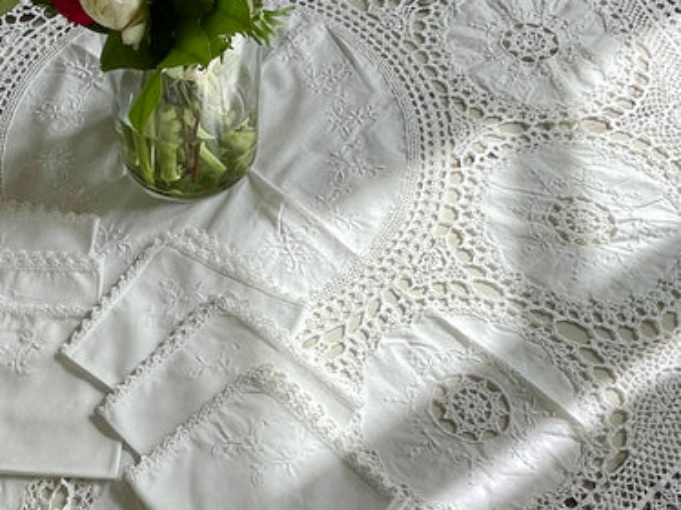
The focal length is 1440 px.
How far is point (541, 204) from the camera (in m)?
1.48
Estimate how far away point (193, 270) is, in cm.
144.9
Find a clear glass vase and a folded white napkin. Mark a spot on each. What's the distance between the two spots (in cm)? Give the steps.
Clear glass vase: at (193, 124), depth ≈ 143.4 cm
Folded white napkin: at (259, 494), depth ≈ 131.6 cm
Offset across the image ≈ 36.0 cm
Depth offset = 143.4 - 131.6 = 11.8 cm
Distance = √(offset across the image² + depth offset²) = √(36.0² + 11.8²) = 37.9 cm
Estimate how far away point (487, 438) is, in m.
1.35
